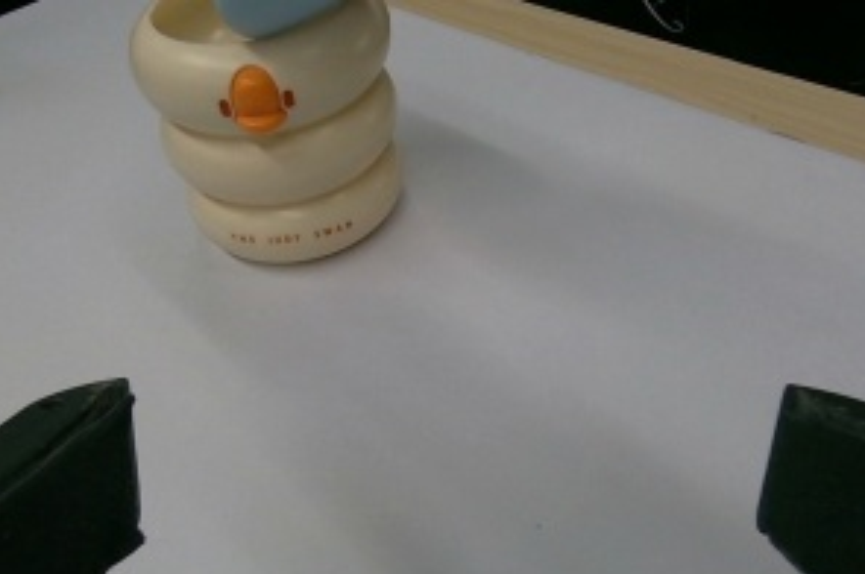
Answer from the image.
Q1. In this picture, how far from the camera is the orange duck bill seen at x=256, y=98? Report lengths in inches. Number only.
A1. 8.6

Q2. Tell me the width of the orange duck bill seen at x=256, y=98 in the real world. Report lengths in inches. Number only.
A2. 0.7

